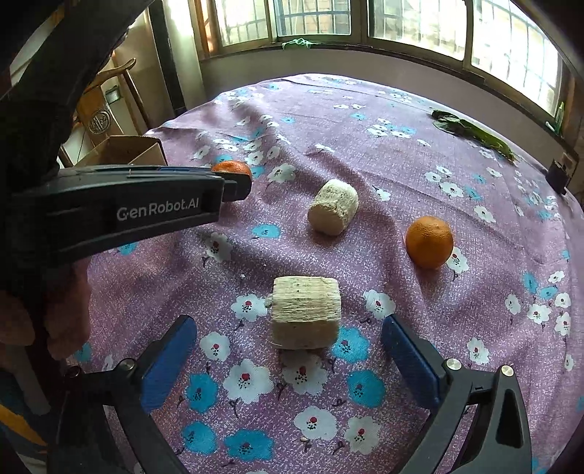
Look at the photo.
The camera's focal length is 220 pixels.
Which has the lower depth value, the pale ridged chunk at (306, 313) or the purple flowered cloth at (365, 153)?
Out of the pale ridged chunk at (306, 313) and the purple flowered cloth at (365, 153), closest to the camera is the pale ridged chunk.
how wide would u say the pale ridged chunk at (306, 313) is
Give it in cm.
Edge to edge, the pale ridged chunk at (306, 313) spans 3.1 centimeters.
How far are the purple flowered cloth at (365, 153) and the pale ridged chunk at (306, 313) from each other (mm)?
Taking depth into account, the purple flowered cloth at (365, 153) and the pale ridged chunk at (306, 313) are 196 millimeters apart.
